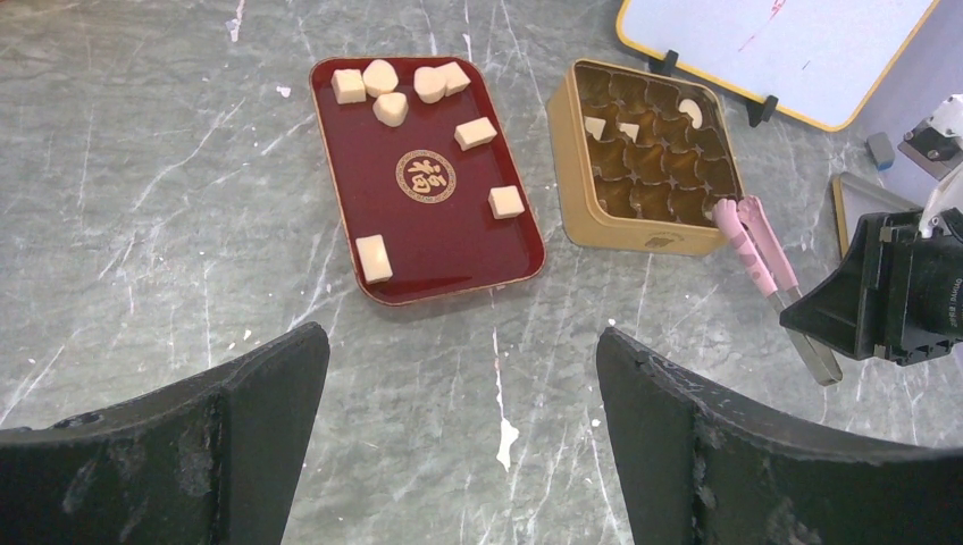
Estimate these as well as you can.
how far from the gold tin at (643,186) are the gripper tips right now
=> 37.1 centimetres.
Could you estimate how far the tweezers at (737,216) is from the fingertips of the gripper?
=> 39.1 centimetres.
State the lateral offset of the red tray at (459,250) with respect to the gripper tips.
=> Left by 1.4 centimetres.
